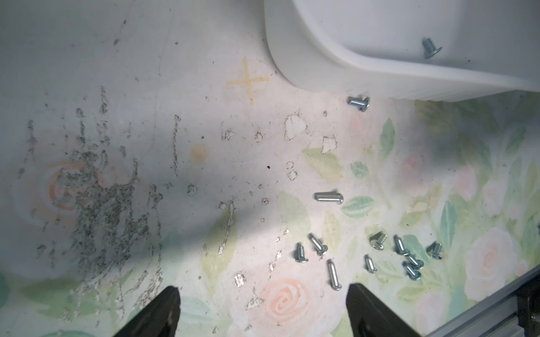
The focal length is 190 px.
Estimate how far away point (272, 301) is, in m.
0.17
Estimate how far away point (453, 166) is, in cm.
20.9
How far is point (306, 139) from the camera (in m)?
0.16
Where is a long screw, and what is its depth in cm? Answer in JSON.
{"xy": [333, 274], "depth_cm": 17.6}
